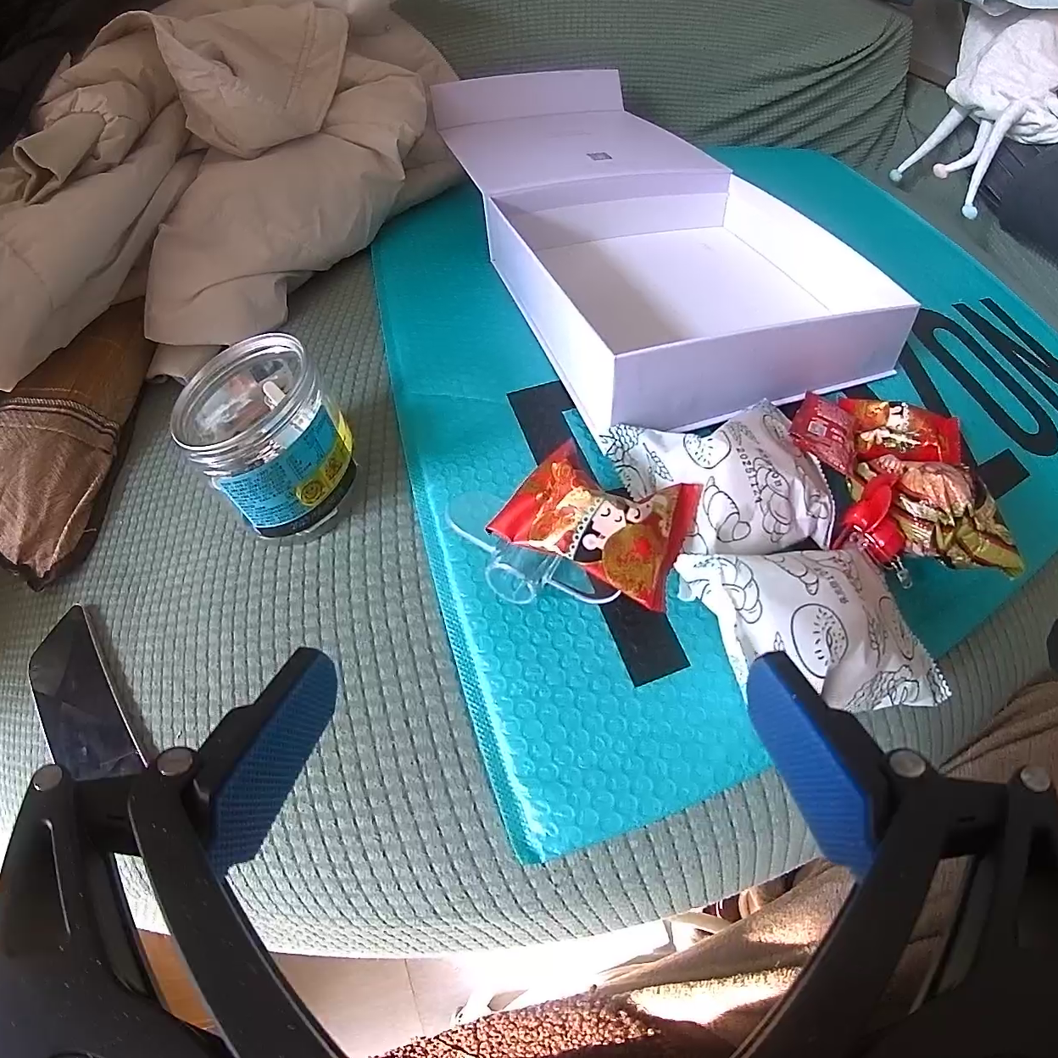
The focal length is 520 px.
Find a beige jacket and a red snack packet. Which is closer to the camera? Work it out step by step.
Beige jacket: at (260, 119), depth ≈ 28.6 cm
Red snack packet: at (627, 543), depth ≈ 18.7 cm
Depths: 18.7 < 28.6
Closer: red snack packet
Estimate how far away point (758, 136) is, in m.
0.559
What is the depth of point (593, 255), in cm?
37.3
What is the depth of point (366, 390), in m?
0.305
